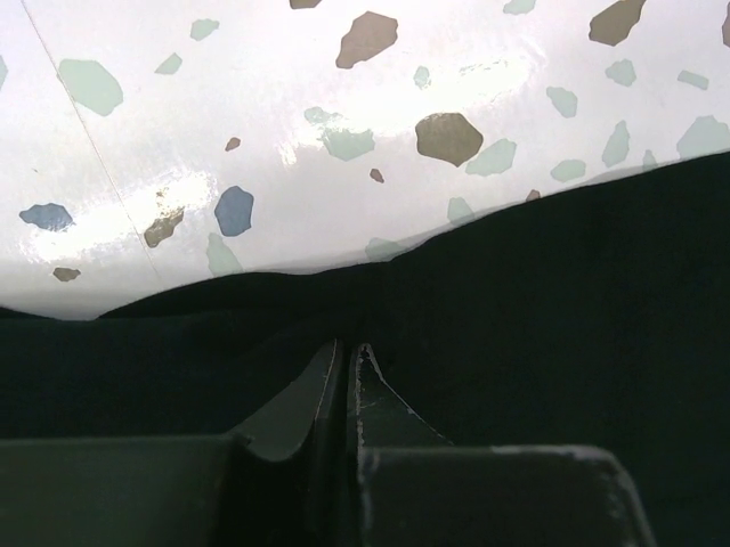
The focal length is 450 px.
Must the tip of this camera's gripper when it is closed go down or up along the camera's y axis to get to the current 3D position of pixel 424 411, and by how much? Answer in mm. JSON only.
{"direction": "down", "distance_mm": 21}

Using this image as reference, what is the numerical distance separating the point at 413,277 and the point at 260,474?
0.108 metres

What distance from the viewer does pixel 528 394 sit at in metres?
0.152

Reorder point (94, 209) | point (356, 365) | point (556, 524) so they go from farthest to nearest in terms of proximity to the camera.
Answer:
1. point (94, 209)
2. point (356, 365)
3. point (556, 524)

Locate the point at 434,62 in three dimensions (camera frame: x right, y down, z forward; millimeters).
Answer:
(19, -65, 133)

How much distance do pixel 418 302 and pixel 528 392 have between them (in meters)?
0.050

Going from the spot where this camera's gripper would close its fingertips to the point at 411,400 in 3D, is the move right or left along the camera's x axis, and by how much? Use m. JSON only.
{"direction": "right", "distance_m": 0.021}

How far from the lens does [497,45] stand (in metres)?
0.133

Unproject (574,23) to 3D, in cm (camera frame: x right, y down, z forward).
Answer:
(6.1, -7.7, 13.3)

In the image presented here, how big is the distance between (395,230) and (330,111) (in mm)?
42

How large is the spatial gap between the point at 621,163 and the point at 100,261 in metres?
0.171

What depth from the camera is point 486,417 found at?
0.496ft

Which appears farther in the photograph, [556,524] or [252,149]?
[252,149]

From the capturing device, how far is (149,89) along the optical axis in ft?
0.426

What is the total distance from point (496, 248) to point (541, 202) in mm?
21

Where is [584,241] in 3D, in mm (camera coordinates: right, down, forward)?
(71, -12, 147)

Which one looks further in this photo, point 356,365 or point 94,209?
point 94,209

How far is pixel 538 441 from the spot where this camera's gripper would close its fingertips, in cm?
7.4

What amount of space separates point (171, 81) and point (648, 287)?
167 millimetres

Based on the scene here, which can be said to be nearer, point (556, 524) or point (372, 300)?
point (556, 524)

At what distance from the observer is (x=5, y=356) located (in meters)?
0.136

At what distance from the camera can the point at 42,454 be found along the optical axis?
0.033 meters

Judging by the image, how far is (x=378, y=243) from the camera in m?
0.145

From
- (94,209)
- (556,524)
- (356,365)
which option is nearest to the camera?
(556,524)

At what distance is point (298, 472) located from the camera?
0.045m

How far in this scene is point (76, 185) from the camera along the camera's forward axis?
135mm

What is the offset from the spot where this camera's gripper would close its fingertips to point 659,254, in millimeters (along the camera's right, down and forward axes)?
(105, -32, 1)
